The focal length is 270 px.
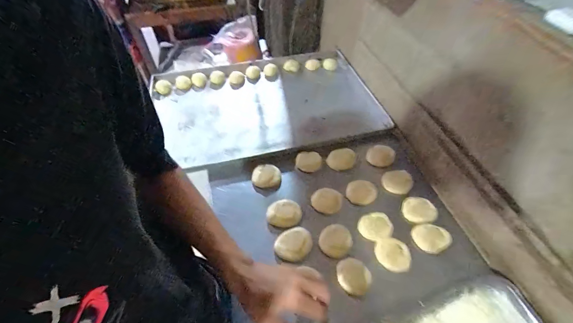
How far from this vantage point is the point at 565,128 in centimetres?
44.8

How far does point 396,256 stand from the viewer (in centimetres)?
59.6

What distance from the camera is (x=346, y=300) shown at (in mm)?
546

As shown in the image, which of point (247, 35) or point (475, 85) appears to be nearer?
point (475, 85)

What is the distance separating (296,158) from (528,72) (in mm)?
504

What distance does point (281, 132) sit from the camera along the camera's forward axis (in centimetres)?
84.1

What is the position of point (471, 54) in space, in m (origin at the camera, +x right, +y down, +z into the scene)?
(0.366, -0.211, 0.542)

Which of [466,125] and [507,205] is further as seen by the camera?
[466,125]

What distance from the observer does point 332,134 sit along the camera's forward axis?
0.833m

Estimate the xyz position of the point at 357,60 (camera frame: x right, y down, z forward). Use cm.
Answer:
(25.2, -35.7, 97.0)

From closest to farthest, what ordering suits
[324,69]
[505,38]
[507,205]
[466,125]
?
1. [505,38]
2. [507,205]
3. [466,125]
4. [324,69]

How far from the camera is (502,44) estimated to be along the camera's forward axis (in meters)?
0.477

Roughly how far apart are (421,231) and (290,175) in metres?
0.341

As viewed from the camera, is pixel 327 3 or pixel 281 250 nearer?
pixel 281 250

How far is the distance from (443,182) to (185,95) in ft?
2.742

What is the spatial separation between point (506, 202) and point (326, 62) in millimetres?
746

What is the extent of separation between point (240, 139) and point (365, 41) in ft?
1.810

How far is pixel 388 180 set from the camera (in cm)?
72.1

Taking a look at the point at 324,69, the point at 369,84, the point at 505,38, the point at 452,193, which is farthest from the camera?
the point at 324,69

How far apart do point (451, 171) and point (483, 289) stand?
26.6cm

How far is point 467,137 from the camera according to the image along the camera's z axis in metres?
0.621

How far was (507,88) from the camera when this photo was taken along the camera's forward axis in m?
0.504

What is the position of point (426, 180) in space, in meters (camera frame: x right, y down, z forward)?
(0.385, 0.053, 0.753)
